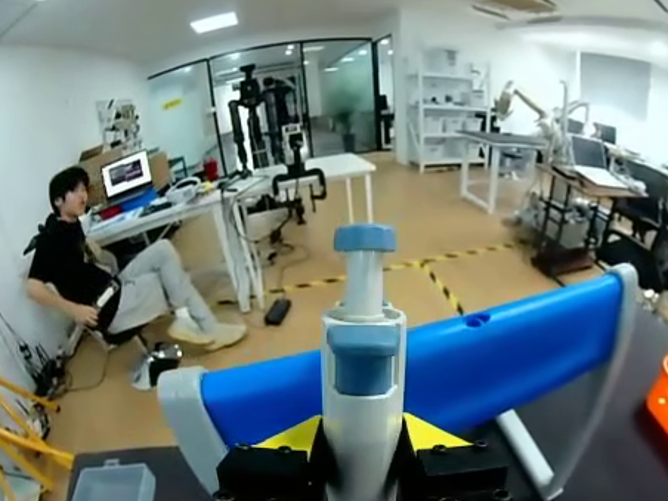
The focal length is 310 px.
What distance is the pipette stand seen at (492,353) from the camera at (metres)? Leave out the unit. 0.134
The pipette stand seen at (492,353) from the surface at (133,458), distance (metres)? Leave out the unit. 0.476
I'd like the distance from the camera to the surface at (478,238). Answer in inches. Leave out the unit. 94.0
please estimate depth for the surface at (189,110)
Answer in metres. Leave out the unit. 4.667
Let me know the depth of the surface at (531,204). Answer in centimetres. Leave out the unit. 251.4
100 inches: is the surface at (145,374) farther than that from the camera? No.
